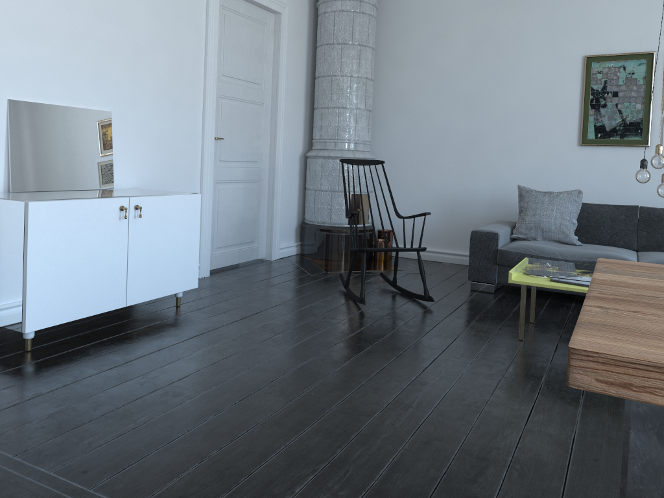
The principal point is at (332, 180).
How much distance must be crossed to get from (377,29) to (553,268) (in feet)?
18.6

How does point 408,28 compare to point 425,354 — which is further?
point 408,28

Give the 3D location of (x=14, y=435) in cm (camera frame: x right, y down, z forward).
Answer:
(-108, 87, 195)

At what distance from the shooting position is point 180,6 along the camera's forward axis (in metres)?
4.23

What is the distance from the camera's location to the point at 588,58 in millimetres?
5154

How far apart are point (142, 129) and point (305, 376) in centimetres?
220

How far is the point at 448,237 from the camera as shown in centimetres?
578

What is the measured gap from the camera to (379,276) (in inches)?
194

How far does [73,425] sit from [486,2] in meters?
5.02

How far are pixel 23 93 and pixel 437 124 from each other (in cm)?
385

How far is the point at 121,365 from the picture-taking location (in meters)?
2.63

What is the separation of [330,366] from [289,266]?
2507mm

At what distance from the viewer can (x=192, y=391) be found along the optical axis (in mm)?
2372

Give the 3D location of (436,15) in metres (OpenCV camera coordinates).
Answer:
(1.06, -1.68, 5.80)

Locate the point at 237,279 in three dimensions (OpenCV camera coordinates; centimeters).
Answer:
(-76, 79, 458)

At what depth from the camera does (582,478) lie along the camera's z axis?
1.83 meters

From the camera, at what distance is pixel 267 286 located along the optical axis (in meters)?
4.35

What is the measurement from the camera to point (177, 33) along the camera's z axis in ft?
13.8

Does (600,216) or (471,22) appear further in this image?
(471,22)

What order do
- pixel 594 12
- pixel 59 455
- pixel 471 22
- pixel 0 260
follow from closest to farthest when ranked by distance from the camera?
pixel 59 455
pixel 0 260
pixel 594 12
pixel 471 22

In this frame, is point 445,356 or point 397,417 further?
point 445,356

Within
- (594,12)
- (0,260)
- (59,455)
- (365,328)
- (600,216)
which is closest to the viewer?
(59,455)

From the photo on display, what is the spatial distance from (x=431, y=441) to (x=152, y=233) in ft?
6.60
